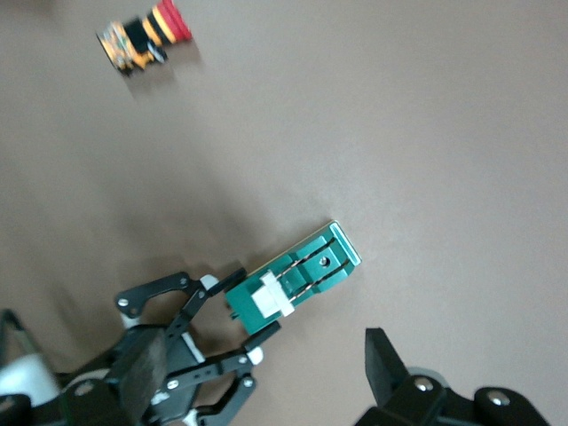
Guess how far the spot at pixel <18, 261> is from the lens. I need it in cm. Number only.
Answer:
32.8
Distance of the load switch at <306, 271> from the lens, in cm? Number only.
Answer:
28.2
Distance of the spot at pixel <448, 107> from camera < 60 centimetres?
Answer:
Yes.
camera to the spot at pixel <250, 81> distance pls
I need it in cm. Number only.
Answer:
32.8
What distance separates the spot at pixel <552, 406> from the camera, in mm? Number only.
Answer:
331
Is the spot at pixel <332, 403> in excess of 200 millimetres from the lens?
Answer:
Yes.
